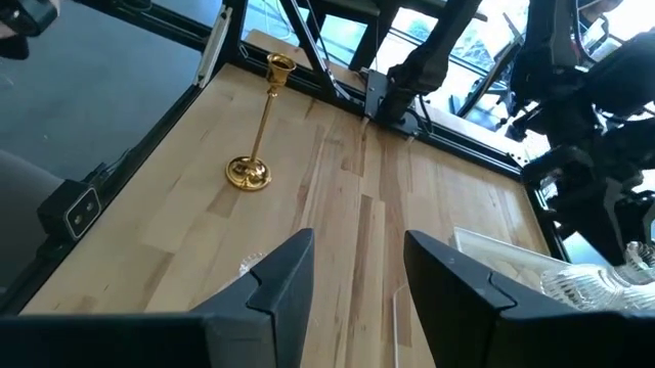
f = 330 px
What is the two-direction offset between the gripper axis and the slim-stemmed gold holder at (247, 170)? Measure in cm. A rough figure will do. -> Left: 14 cm and down: 10 cm
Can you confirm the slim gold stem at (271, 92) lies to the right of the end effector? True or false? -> False
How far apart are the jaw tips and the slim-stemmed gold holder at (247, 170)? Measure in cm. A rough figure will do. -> 40 cm
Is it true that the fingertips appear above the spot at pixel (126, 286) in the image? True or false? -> True
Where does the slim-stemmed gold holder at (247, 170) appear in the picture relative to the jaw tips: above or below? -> Above
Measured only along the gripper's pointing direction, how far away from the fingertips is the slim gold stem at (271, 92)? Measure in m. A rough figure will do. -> 0.31 m
